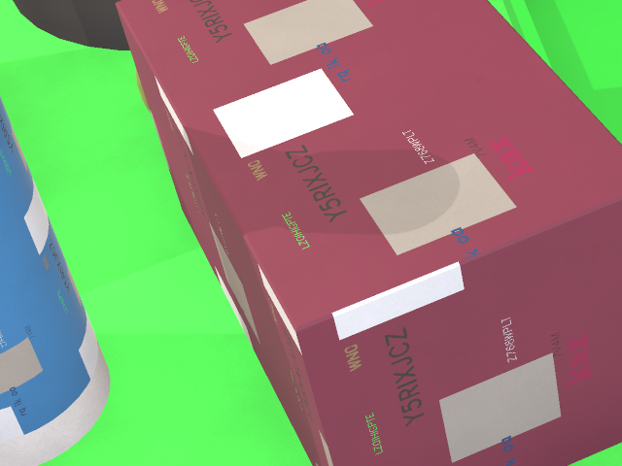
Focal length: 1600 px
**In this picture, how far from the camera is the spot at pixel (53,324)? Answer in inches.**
~19.4 inches.

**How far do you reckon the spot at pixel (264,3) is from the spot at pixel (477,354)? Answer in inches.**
~5.9 inches.

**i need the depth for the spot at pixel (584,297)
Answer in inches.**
~17.0 inches.

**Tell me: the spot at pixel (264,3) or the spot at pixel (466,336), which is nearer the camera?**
The spot at pixel (466,336).

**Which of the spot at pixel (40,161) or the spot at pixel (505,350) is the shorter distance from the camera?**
The spot at pixel (505,350).

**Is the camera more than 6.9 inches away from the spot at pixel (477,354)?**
Yes.

